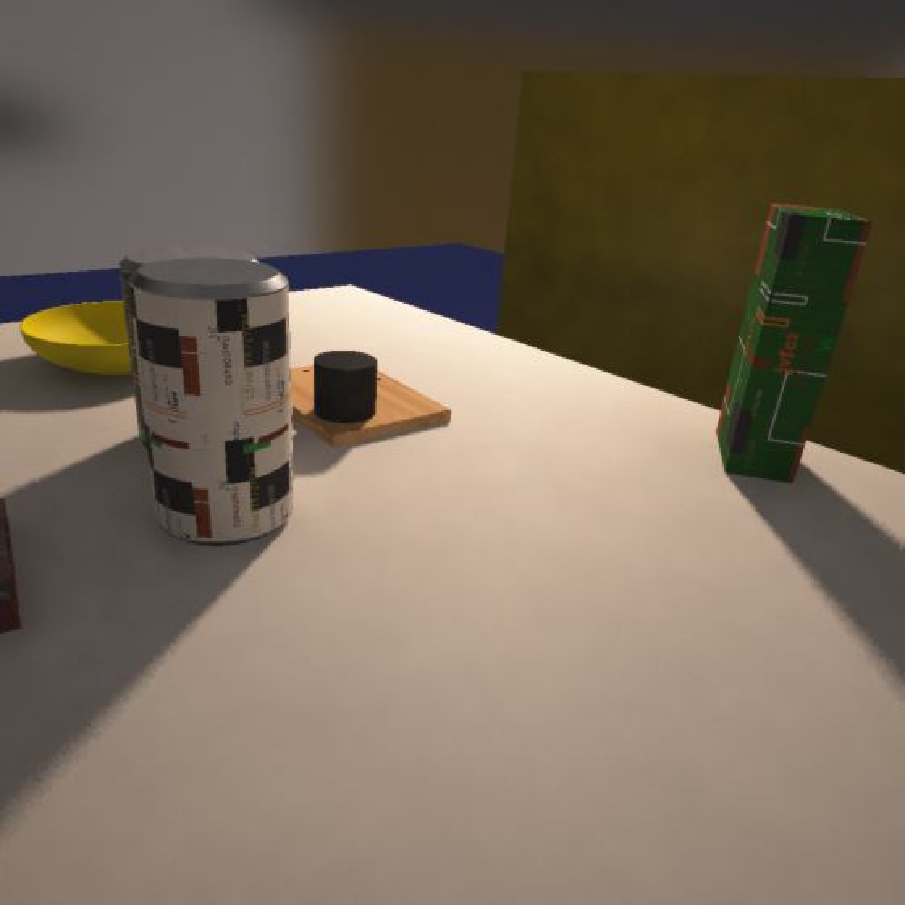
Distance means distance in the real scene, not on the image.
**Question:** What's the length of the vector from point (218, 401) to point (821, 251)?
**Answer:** 32 cm

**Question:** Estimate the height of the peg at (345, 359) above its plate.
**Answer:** 4 cm

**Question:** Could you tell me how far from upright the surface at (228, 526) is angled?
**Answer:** 0 deg

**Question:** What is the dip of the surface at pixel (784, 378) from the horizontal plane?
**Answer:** 90 deg

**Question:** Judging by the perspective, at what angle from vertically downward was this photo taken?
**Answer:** 65 deg

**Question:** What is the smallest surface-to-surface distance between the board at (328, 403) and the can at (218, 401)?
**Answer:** 6 cm

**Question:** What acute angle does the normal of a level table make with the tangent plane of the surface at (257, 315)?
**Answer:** 0 deg

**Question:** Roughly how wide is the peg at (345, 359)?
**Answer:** 4 cm

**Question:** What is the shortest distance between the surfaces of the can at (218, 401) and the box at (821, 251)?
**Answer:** 27 cm

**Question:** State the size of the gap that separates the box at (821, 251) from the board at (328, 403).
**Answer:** 18 cm

